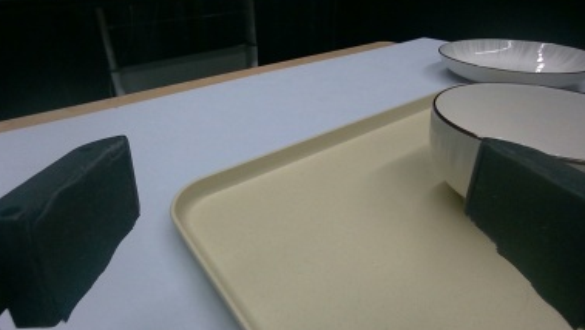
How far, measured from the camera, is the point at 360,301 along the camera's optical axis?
0.164 metres

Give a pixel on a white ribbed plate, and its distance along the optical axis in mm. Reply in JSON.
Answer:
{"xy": [522, 59], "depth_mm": 487}

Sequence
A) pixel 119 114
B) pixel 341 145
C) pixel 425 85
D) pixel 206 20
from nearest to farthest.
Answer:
pixel 341 145 → pixel 119 114 → pixel 425 85 → pixel 206 20

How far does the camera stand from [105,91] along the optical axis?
62.08 inches

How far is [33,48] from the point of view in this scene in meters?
1.364

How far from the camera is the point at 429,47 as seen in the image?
63.3 centimetres

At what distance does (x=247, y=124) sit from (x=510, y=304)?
257 millimetres

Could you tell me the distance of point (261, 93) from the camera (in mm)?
421

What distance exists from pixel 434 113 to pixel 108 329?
21.1cm

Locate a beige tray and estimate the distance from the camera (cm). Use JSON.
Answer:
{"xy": [338, 247], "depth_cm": 19.4}

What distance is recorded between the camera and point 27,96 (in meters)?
1.428

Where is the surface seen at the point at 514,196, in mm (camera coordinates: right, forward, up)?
(47, 73, -7)

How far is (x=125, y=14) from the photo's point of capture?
159.9cm

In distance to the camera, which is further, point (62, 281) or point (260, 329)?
point (260, 329)

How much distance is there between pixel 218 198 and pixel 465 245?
15.7 centimetres

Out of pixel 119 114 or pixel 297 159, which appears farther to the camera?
pixel 119 114

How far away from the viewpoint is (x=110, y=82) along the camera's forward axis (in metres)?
1.566

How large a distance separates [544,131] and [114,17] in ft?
5.707

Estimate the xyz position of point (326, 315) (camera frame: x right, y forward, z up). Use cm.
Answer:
(1.6, 15.7, -7.0)
